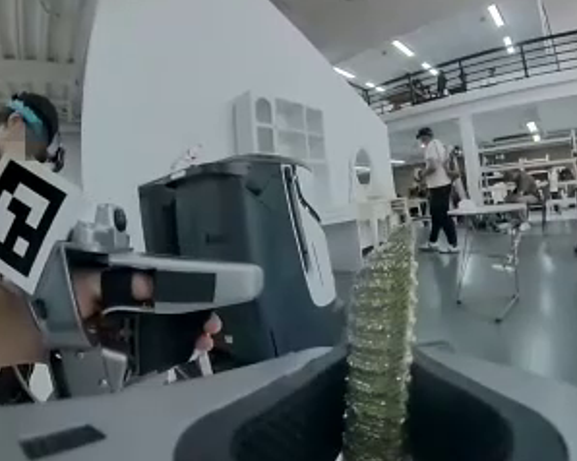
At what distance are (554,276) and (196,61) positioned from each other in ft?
11.450

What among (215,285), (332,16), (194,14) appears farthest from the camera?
(332,16)

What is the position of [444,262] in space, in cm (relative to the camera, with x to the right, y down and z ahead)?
(160.5, 37.0, 275.1)

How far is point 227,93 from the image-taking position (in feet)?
8.377

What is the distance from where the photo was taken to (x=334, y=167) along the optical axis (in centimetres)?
340.5

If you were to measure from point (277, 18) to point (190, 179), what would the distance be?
9.008 feet

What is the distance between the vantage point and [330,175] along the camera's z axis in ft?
10.787

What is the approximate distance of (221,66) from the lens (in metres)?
2.512

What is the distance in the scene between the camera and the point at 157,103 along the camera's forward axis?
7.001 feet

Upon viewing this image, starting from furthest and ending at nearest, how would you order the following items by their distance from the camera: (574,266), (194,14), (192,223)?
1. (194,14)
2. (574,266)
3. (192,223)

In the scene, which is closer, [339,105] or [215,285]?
[215,285]

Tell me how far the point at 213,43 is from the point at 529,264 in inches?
141.58

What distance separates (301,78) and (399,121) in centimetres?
325.4

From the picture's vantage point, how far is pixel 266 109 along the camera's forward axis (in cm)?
259.3

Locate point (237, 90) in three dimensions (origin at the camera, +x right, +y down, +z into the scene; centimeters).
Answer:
(-53.0, -128.8, 262.5)

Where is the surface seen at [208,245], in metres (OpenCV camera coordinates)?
(-0.350, 0.064, 1.315)

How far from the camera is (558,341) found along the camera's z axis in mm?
960

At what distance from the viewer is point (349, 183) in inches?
140.39

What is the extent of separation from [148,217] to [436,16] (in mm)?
6198

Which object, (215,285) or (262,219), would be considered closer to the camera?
(215,285)

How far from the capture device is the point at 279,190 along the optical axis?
4.454ft

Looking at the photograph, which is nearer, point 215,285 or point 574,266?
point 215,285

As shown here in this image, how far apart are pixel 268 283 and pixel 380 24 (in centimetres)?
650.0
